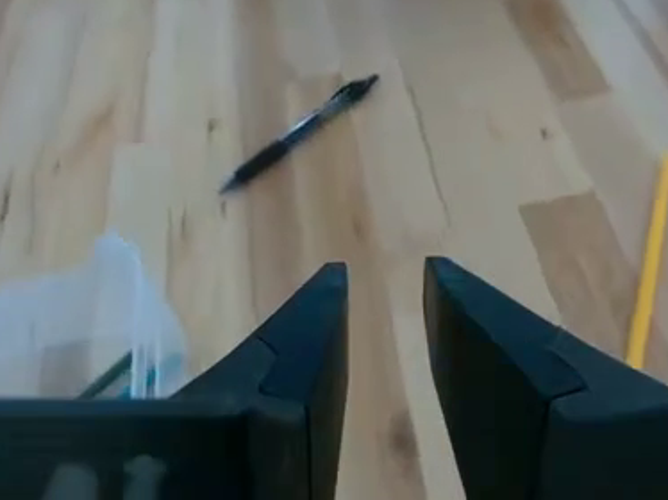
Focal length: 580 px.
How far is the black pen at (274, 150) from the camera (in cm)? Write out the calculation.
Physical span ≈ 14.1 cm
Edges: (220, 191), (374, 75)
Span in pixels = √((374 − 220)² + (191 − 75)²) = 193 px
Distance from the camera = focal length × physical span ÷ span in pixels = 580 × 14.1 ÷ 193 = 42.4 cm
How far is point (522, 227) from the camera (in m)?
0.34
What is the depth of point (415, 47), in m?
0.45
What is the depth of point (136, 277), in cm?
36.1
